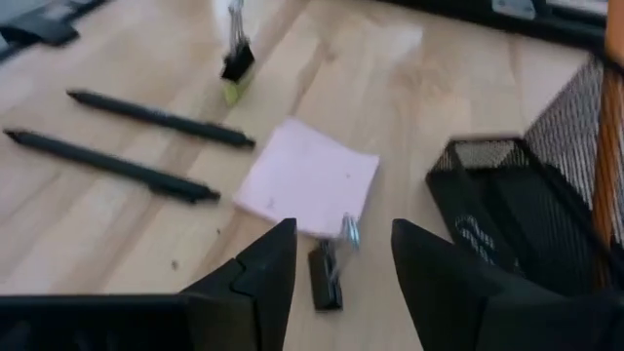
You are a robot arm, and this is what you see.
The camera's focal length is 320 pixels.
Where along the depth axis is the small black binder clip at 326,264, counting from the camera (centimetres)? Estimated at 15.8 centimetres.
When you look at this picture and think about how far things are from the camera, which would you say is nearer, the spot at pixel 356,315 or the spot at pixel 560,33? The spot at pixel 356,315, it seems.
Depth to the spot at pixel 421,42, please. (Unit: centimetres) Its depth is about 34.2 centimetres.
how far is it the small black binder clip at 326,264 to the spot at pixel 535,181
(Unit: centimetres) About 13.6 centimetres, straight-line.
